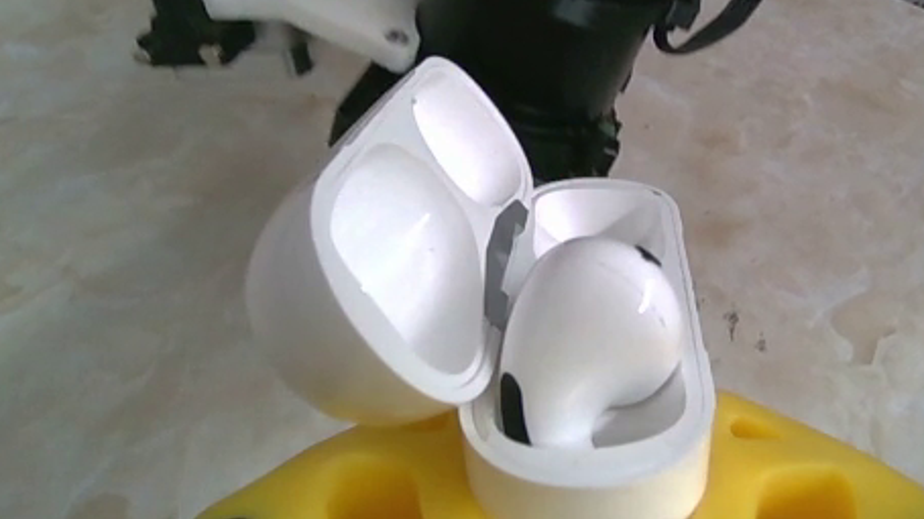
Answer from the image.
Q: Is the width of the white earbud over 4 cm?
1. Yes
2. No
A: 2
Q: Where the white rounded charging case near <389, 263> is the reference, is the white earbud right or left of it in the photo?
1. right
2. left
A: 1
